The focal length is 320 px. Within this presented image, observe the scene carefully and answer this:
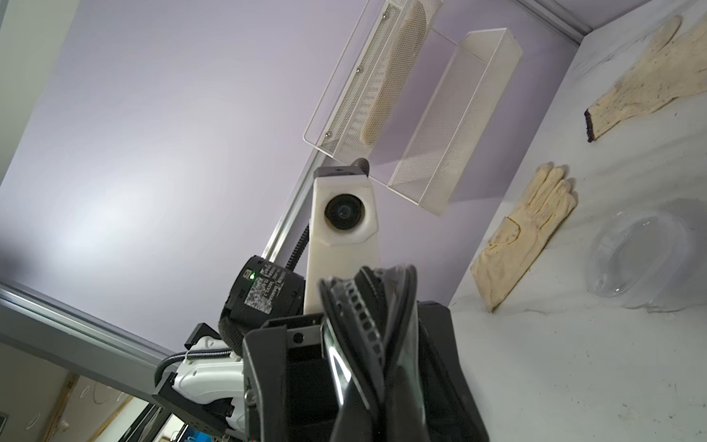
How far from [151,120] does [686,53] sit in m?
0.90

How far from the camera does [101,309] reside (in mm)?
746

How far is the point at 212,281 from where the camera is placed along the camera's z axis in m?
0.74

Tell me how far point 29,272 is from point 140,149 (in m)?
0.34

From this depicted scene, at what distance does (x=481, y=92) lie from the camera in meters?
0.53

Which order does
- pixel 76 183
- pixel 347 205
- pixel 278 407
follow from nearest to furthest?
pixel 278 407, pixel 347 205, pixel 76 183

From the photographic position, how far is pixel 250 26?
0.65 m

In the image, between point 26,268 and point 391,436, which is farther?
point 26,268

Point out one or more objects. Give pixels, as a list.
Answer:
- clear case (638, 253)

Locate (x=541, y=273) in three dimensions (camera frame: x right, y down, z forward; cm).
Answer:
(28.6, 7.4, 47.3)

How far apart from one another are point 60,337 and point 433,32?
40.48 inches

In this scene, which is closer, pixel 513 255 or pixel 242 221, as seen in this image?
pixel 513 255

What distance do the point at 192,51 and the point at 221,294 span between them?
478 mm

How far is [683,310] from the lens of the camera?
0.28 meters

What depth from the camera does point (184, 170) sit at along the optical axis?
2.287 feet

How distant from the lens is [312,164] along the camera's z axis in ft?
2.23

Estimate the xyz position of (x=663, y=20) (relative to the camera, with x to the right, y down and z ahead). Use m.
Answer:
(0.469, -0.282, 0.437)

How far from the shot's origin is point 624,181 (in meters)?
0.40
